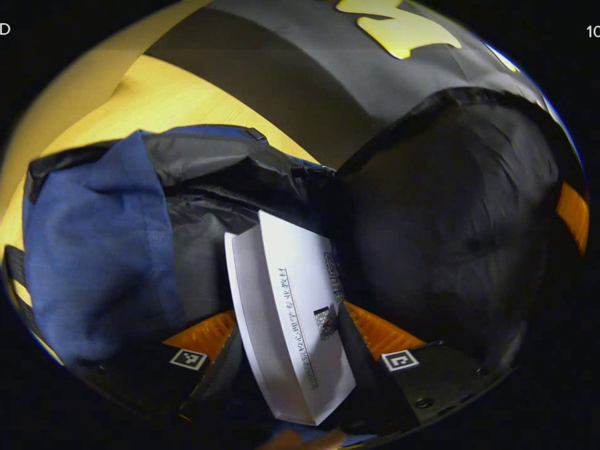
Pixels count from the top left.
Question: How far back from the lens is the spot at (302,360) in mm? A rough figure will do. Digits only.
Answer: 82

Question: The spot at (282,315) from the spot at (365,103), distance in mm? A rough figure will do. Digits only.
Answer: 357

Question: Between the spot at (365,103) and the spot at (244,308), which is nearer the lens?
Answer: spot at (244,308)

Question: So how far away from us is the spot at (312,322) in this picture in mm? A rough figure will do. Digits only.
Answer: 104

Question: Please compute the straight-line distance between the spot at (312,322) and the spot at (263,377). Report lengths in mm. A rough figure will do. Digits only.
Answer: 49

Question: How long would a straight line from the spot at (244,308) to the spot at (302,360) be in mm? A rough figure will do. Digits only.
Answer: 46

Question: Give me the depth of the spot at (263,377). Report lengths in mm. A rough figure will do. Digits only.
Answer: 79

